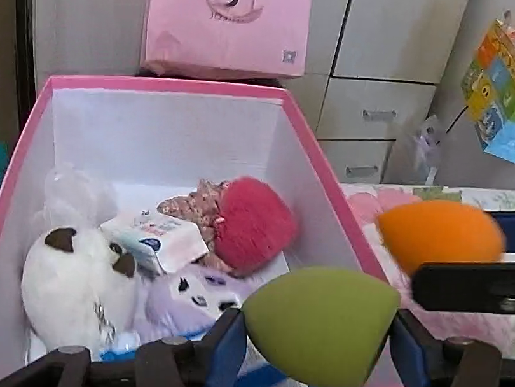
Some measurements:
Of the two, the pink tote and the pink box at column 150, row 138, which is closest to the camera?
From the camera's viewpoint, the closer of the pink tote and the pink box at column 150, row 138 is the pink box.

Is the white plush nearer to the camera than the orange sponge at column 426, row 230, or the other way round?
In this photo, of the orange sponge at column 426, row 230 and the white plush, the one closer to the camera is the orange sponge.

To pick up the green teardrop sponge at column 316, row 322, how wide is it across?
The real width of the green teardrop sponge at column 316, row 322 is roughly 4.4 centimeters.

